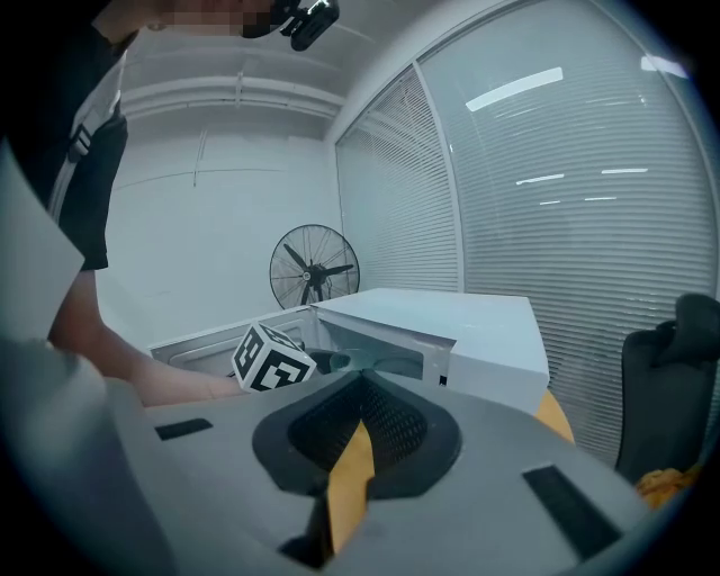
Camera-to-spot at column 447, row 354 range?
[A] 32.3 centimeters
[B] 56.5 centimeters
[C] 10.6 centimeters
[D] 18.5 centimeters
[D] 18.5 centimeters
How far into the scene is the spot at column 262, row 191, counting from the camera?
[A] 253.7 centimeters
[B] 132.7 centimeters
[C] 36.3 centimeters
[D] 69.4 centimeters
[B] 132.7 centimeters
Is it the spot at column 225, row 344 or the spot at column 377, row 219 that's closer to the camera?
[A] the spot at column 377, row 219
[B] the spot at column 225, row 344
[B] the spot at column 225, row 344
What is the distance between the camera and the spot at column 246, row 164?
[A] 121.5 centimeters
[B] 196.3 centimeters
[A] 121.5 centimeters
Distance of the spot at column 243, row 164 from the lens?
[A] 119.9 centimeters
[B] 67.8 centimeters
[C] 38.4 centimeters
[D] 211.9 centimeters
[A] 119.9 centimeters
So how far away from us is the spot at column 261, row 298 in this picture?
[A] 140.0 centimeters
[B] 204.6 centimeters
[A] 140.0 centimeters
